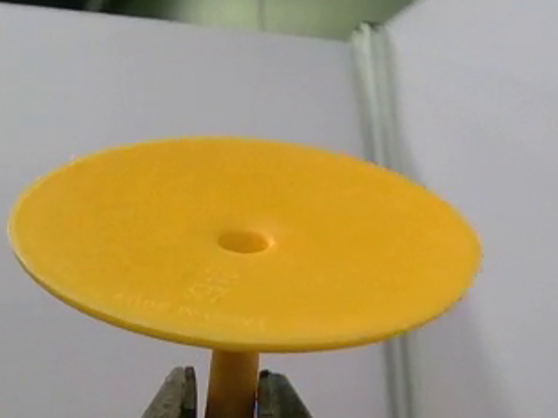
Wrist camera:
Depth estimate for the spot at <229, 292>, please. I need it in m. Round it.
0.10 metres

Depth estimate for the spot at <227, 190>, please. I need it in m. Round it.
0.13 metres

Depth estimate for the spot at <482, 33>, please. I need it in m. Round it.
0.84 metres

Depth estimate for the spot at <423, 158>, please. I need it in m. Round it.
0.93 metres

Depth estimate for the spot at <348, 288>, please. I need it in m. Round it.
0.10 metres

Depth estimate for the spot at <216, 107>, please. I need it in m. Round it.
0.91 metres

